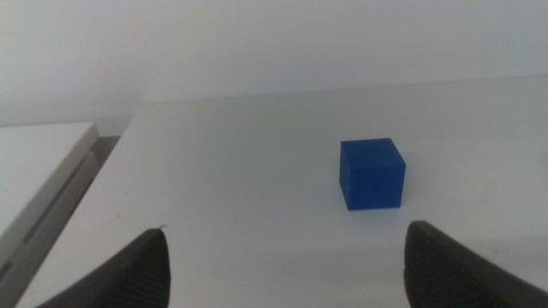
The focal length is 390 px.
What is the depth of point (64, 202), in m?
0.47
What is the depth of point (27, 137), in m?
0.54
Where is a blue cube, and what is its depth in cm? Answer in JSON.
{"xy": [371, 174], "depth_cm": 35.0}
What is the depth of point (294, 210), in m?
0.38
